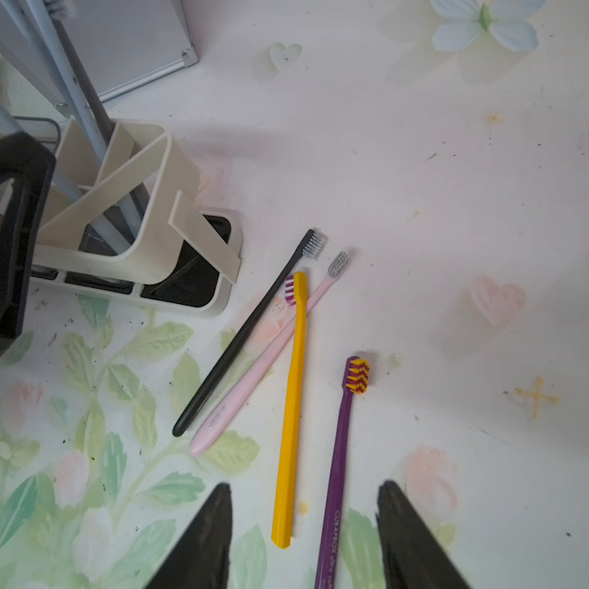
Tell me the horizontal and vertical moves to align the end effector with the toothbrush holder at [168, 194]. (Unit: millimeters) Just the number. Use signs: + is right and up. -79, 58
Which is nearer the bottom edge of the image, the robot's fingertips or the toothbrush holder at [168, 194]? the robot's fingertips
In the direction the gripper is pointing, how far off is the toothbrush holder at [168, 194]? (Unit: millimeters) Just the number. 130
